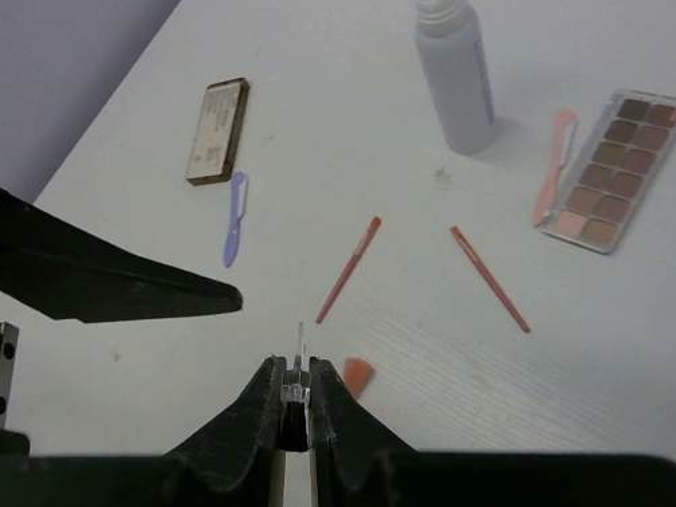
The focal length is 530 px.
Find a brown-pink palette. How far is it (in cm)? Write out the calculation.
Location: (601, 193)
Opposite edges: (582, 149), (649, 185)
Apparent size = sqrt((649 - 582)**2 + (185 - 149)**2) = 76 px
True size ~ 5.4 cm
Depth = focal length * true size / apparent size = 530 * 5.4 / 76 = 37.7 cm
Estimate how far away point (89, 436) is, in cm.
50.9
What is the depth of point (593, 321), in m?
0.361
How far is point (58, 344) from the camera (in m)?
0.574
